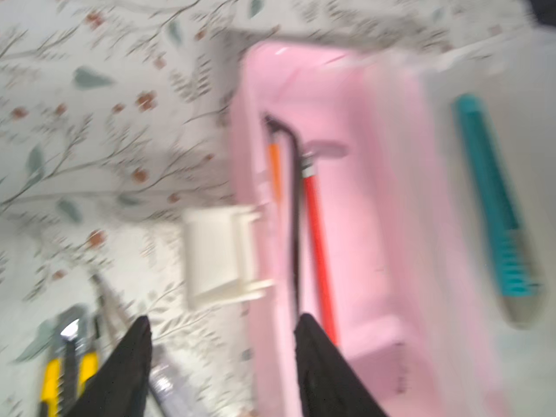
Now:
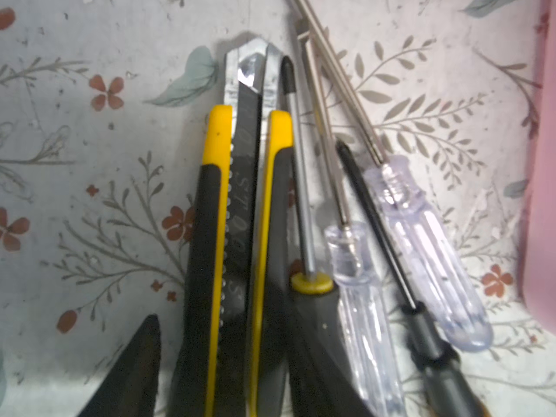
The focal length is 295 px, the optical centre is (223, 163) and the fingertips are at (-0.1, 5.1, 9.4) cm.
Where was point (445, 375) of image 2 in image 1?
out of view
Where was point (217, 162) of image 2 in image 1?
[48, 397]
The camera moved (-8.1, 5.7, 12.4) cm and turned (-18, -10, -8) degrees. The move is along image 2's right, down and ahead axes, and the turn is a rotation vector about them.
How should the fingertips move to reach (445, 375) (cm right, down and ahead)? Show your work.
Match in image 1: out of view, so can't triangulate
Estimated depth ~ 10.9 cm
Right of the camera ~ 8.2 cm
Down from the camera ~ 7.4 cm
From the fingertips = (right, down, depth) - fingertips = (8.2, 7.4, 10.9) - (-0.1, 5.1, 9.4) = (8.3, 2.3, 1.5) cm
Between the fingers? no
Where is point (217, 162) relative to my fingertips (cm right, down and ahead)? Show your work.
Match in image 1: (48, 397)
Lens distortion: small
Corrected for the turn = (48, 397) rotated by (18, 10, 8) degrees = (114, 245)
Disparity in x = 114 - 217 = -103 px
Pixels from centre = 114 - 223 = -109 px
Depth = (focal length * move right - pixels from centre * move ahead) / disparity = (295 * (-8.1) - (-109) * 12.4) / (-103) = (-2389.5 - (-1351.6)) / (-103) = -1037.9 / (-103) = 10.1 cm
Right of the camera = (x - centre x) * depth / focal length = (217 - 223) * 10.1 / 295 = -0.2 cm
Down from the camera = (y - centre y) * depth / focal length = (162 - 163) * 10.1 / 295 = 0.0 cm
From the fingertips = (right, down, depth) - fingertips = (-0.2, 0.0, 10.1) - (-0.1, 5.1, 9.4) = (-0.1, -5.1, 0.7) cm
Between the fingers? no
